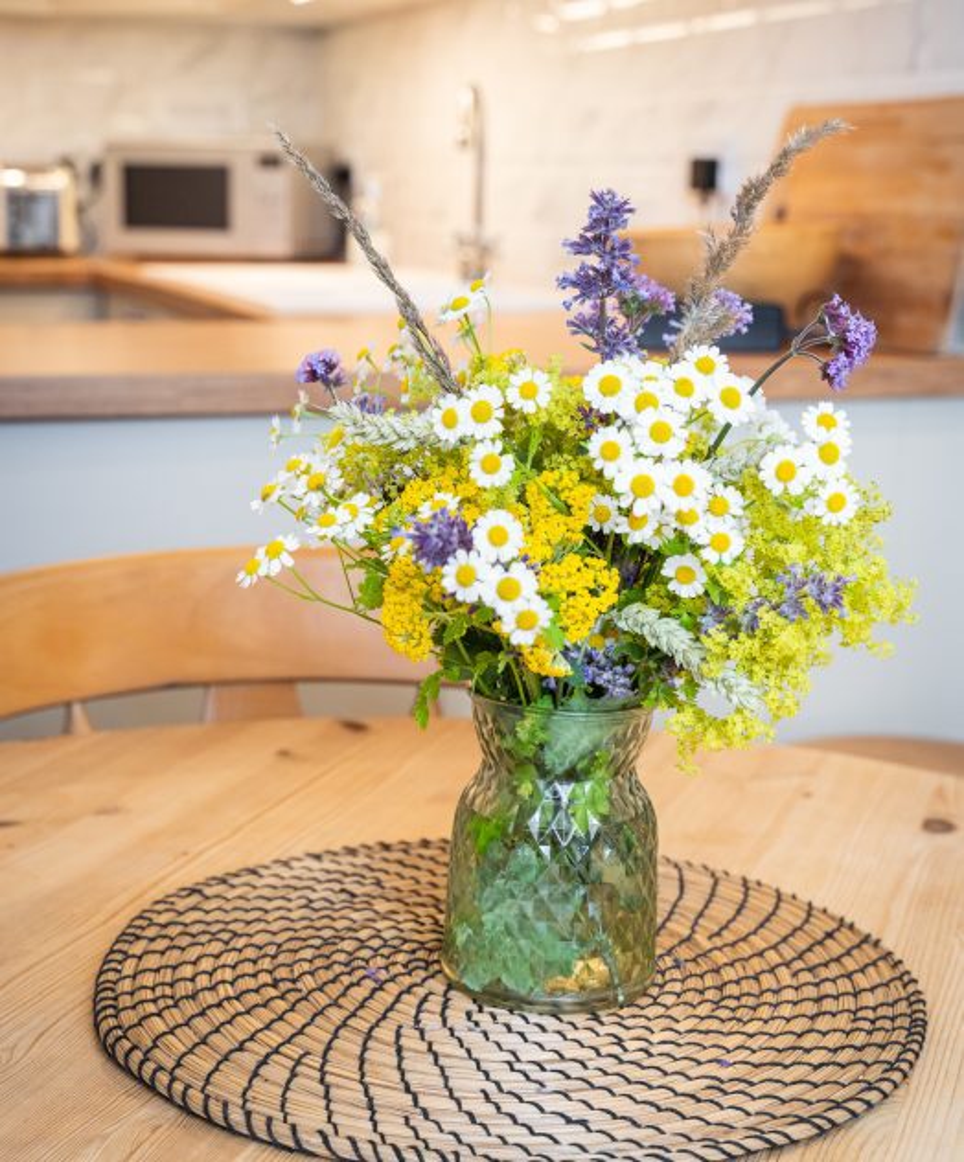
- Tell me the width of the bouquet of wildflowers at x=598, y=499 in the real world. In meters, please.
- ~0.26 m
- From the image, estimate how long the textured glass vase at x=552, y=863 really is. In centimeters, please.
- ~14 cm
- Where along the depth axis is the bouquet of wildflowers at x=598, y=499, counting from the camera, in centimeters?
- ~108 cm
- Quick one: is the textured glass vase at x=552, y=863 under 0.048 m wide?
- no
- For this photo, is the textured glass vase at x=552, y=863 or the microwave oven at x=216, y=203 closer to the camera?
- the textured glass vase
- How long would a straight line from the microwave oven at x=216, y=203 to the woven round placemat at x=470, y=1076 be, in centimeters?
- ~385 cm
